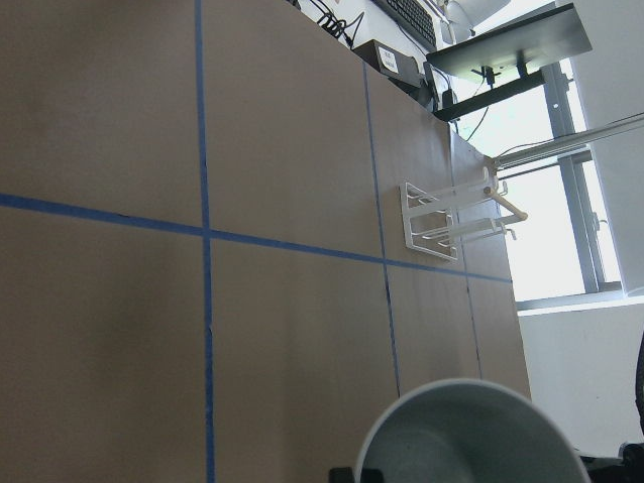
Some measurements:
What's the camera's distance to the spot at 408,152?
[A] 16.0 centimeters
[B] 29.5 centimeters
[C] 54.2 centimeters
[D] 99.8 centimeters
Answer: D
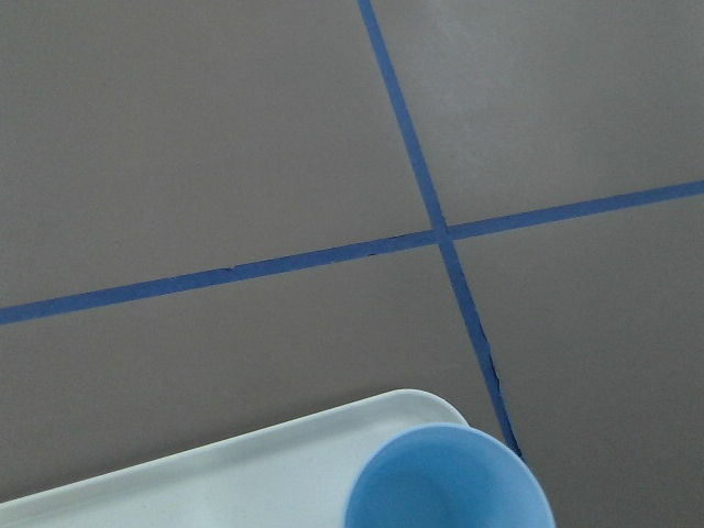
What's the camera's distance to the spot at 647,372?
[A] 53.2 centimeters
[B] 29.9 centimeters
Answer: B
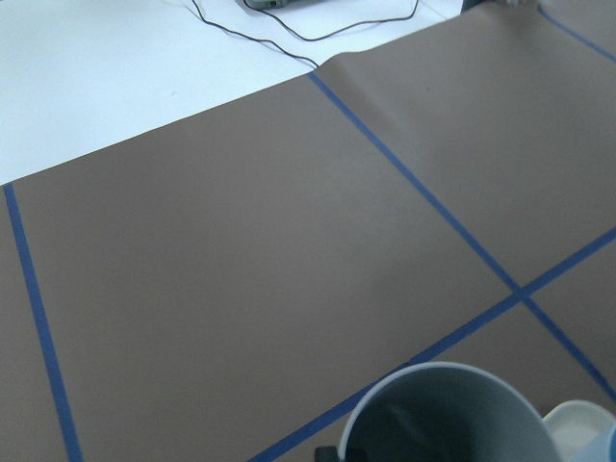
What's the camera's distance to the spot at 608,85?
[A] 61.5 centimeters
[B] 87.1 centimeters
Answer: A
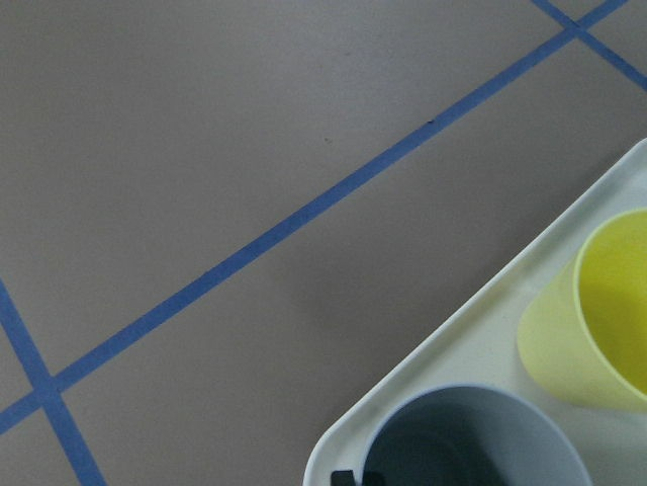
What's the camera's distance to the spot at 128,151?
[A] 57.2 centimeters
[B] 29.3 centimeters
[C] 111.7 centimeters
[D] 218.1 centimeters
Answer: B
